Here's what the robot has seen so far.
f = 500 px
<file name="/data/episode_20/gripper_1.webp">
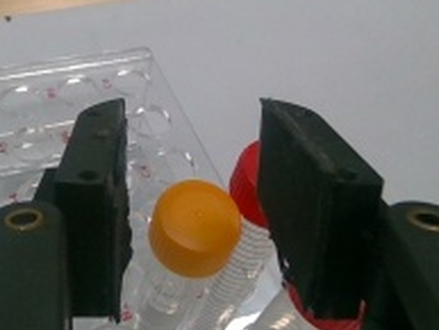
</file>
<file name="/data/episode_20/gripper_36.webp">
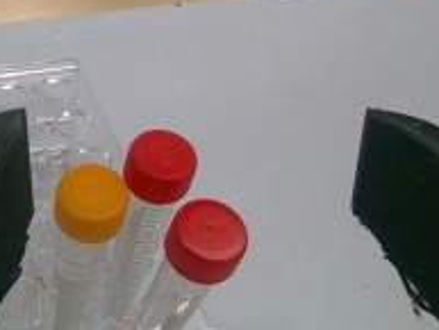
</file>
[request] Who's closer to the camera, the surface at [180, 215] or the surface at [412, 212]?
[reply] Closer: the surface at [412, 212]
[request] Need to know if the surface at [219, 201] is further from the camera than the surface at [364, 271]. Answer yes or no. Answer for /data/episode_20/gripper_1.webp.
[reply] yes
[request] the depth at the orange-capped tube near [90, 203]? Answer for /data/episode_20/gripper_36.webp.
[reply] The depth is 13.4 centimeters.
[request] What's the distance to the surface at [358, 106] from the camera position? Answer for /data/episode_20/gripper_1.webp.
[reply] I'd estimate 34.6 centimeters.
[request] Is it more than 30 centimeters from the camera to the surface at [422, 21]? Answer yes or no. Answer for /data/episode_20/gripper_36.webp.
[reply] yes
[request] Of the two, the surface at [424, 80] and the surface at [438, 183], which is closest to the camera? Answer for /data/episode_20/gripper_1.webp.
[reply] Should be the surface at [438, 183].
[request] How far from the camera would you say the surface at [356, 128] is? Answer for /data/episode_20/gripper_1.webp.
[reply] 33.2 centimeters.
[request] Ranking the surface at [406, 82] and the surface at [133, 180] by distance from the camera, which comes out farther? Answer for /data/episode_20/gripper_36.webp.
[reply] The surface at [406, 82] is further away.
